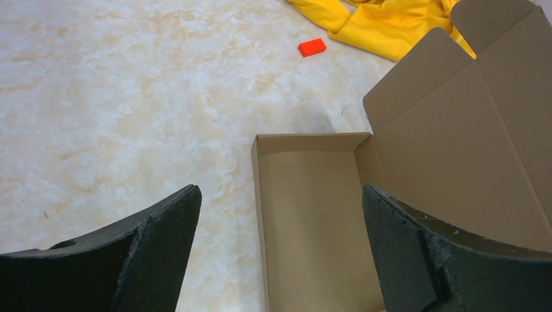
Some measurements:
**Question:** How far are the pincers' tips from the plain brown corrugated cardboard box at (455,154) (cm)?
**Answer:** The gap is 23.8 centimetres.

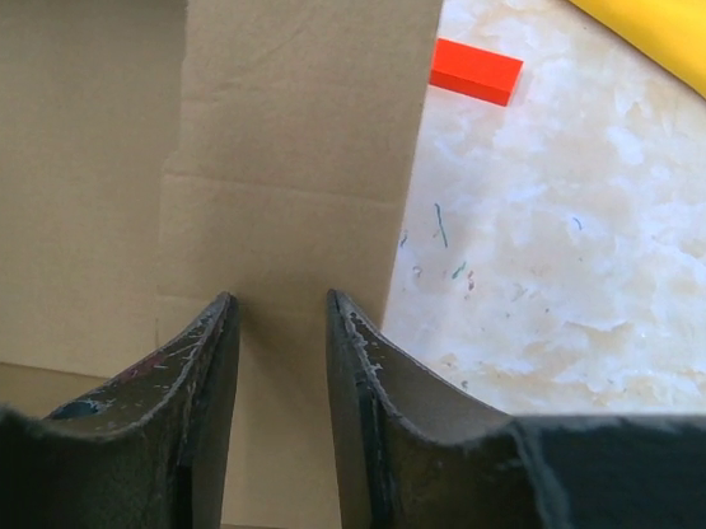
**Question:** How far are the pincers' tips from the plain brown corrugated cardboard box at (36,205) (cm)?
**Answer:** The gap is 11.0 centimetres.

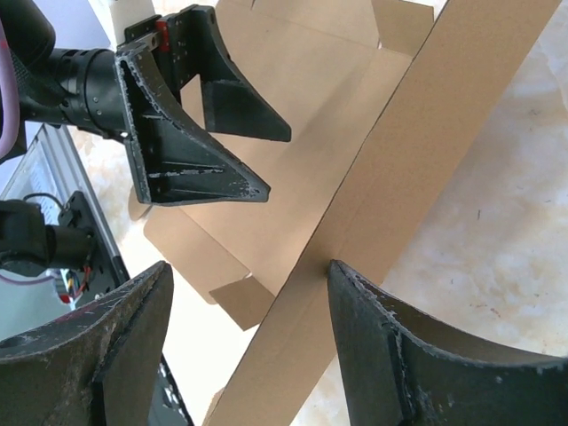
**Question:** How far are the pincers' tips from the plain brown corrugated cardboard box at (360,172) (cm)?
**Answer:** The gap is 5.6 centimetres.

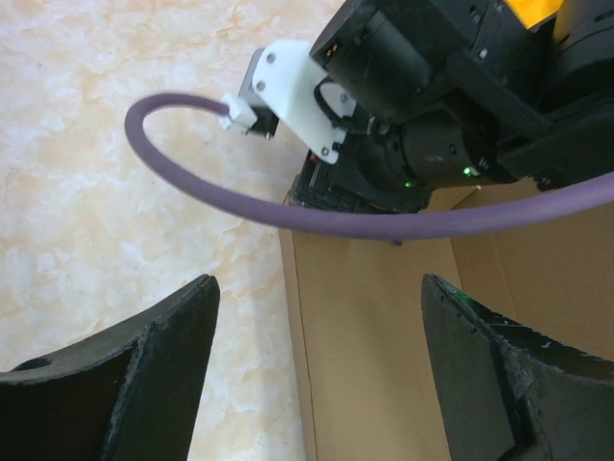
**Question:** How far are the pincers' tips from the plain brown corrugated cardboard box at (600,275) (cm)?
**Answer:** The gap is 25.3 centimetres.

